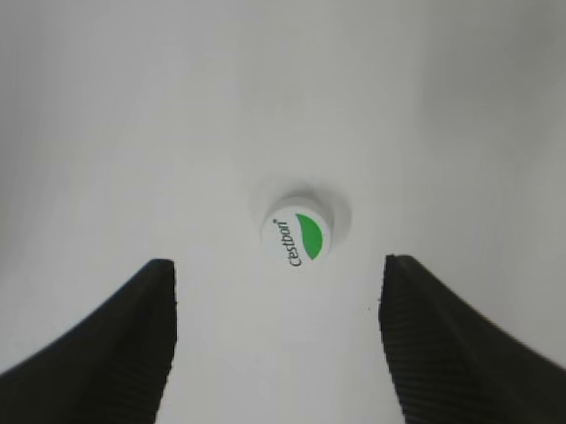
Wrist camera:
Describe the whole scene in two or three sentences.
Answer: A small round white bottle cap with a green patch and the word "cestbon" sits on a plain white surface. Two dark gripper fingers reach in from the lower left and lower right corners. Soft shadows fall across parts of the surface, which is otherwise nearly empty.
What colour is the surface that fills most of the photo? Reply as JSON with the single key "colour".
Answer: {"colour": "white"}
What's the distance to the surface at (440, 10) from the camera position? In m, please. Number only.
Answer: 0.179
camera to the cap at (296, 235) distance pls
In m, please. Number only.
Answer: 0.204
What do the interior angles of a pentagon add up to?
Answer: 540 degrees
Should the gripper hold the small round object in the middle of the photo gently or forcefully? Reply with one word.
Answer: Gently
